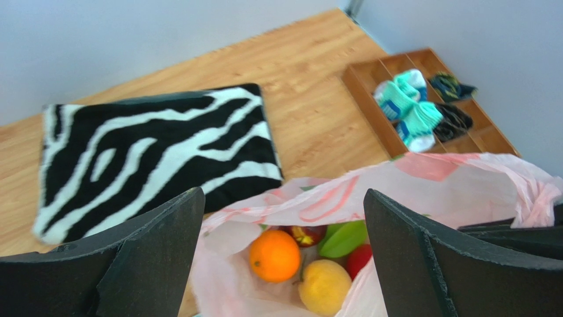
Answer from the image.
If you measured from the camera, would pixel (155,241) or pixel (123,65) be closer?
Pixel (155,241) is closer.
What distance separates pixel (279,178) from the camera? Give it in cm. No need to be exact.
It's roughly 50 cm from the lens.
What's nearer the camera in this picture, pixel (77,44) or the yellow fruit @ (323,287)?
The yellow fruit @ (323,287) is closer to the camera.
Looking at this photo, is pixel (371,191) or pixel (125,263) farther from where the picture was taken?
Pixel (371,191) sits farther back.
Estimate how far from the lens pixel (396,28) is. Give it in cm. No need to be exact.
Pixel (396,28) sits about 78 cm away.
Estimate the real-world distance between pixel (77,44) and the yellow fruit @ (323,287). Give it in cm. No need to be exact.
Roughly 55 cm in a straight line.
